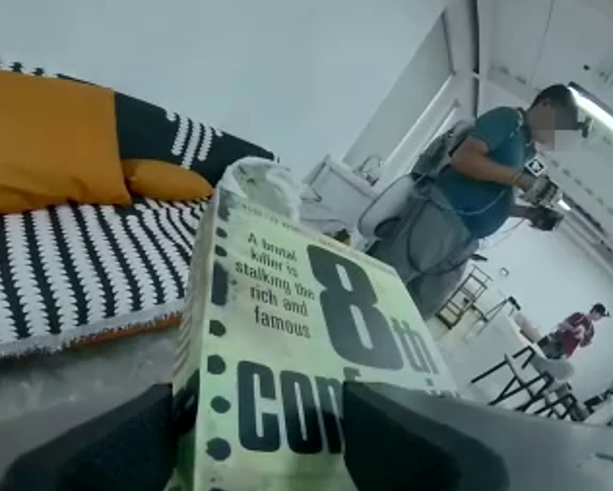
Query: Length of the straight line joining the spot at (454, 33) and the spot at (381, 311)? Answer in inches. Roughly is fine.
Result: 137 inches
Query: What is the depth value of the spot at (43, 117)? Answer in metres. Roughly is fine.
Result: 0.51 metres
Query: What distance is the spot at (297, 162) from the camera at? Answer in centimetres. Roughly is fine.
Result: 189 centimetres
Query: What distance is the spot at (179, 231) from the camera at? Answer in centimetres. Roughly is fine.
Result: 88 centimetres
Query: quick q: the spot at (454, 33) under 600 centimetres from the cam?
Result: yes
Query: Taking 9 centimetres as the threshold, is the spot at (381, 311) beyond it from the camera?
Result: yes
